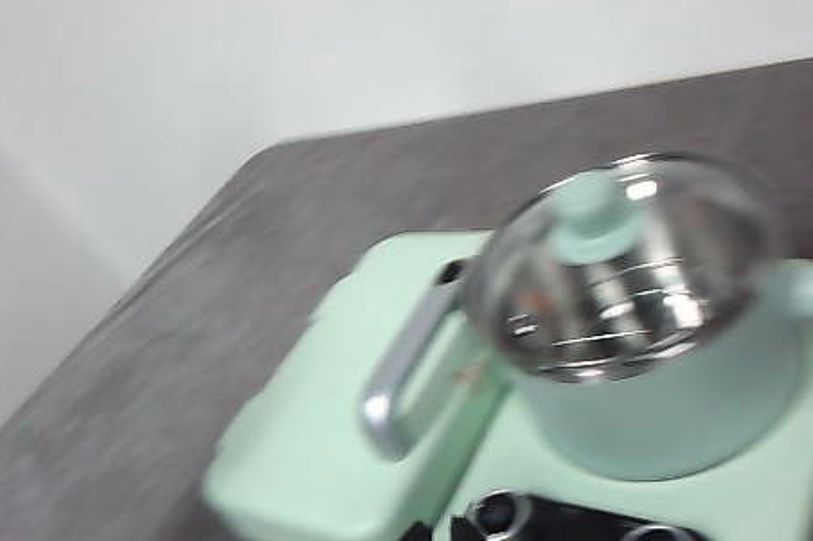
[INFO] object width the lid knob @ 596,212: 4.2 centimetres
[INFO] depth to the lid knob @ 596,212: 38.1 centimetres
